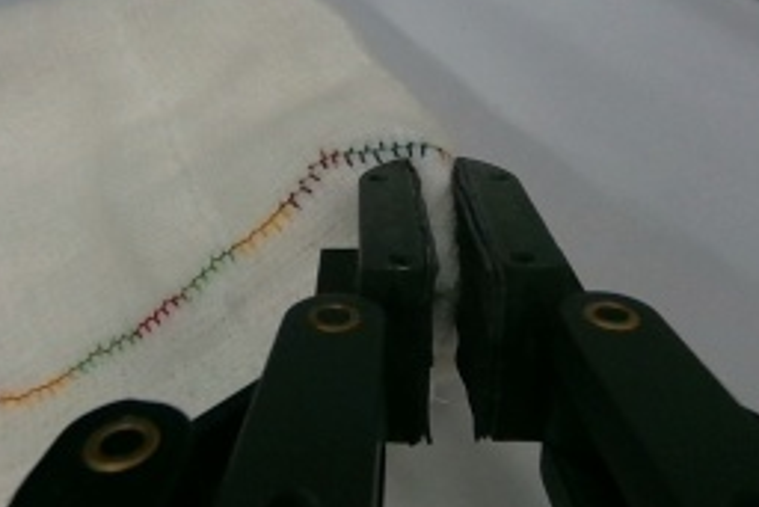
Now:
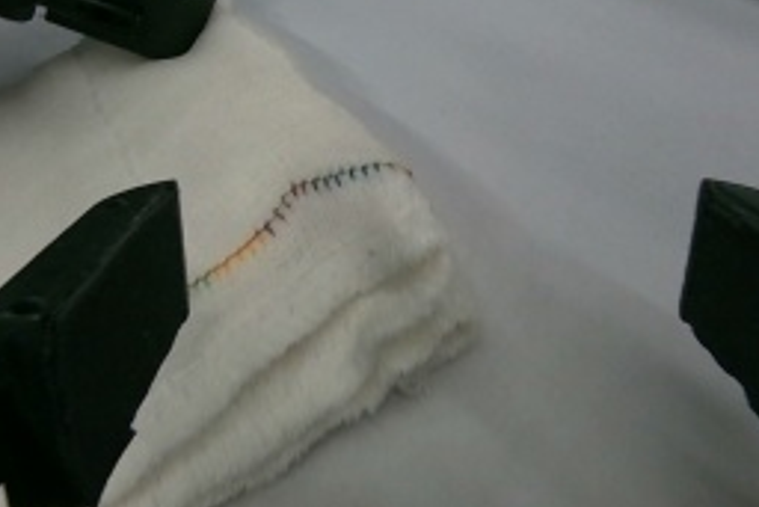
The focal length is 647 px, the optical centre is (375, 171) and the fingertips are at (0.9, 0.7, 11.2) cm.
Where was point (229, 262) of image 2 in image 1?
[254, 236]
